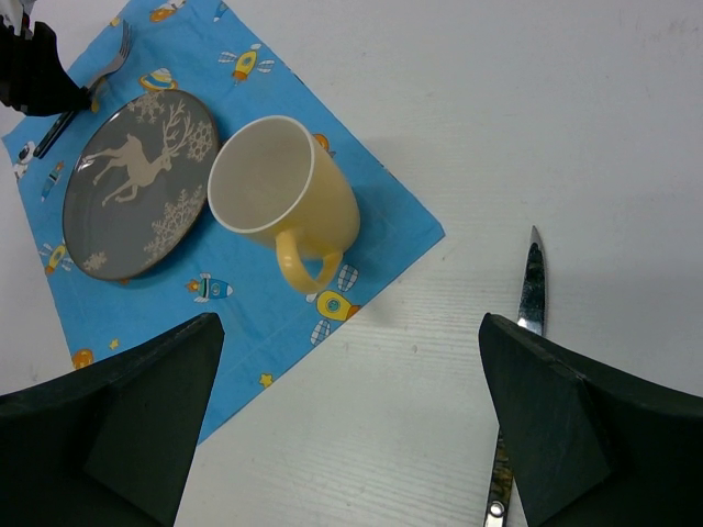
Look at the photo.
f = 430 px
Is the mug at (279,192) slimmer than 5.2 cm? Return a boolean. false
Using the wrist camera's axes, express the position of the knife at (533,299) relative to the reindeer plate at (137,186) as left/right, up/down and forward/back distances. right: 34.3 cm, down: 10.5 cm and back: 18.2 cm
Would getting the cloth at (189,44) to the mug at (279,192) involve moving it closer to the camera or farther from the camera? closer
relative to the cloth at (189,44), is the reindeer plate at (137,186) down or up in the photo down
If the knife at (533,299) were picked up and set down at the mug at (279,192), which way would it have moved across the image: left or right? left
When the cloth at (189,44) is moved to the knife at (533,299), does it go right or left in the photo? right
